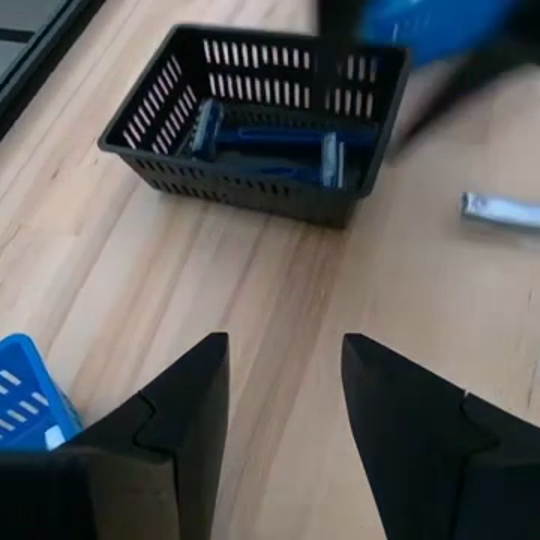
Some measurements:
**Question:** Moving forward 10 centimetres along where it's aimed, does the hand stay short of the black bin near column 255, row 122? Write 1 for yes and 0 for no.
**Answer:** 1

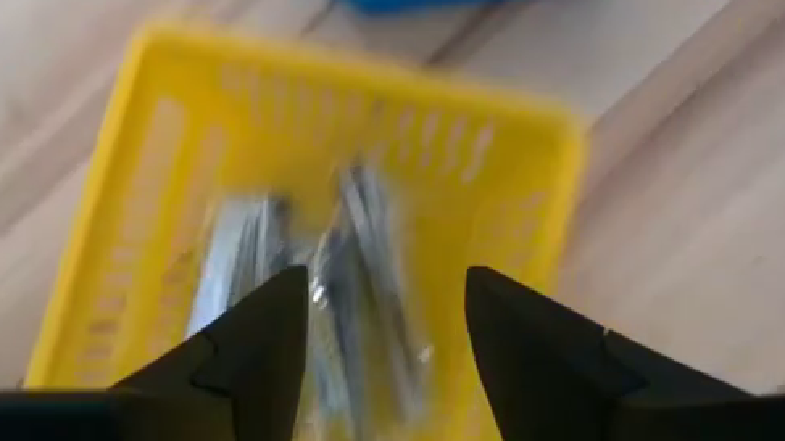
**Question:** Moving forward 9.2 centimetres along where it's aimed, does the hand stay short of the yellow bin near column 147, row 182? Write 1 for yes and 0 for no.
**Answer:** 0

